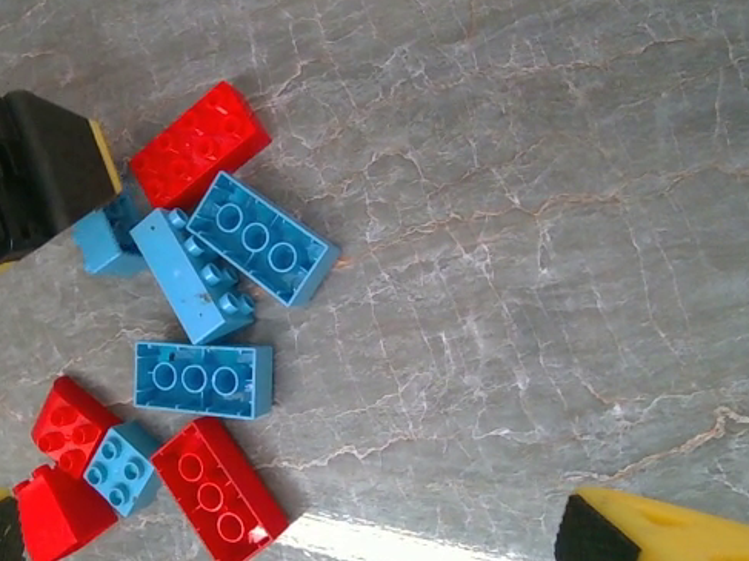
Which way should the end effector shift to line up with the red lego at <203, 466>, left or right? Looks like left.
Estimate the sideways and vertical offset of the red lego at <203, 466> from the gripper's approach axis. Move 38 mm to the left and 120 mm down.
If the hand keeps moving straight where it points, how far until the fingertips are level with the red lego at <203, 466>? Approximately 141 mm.
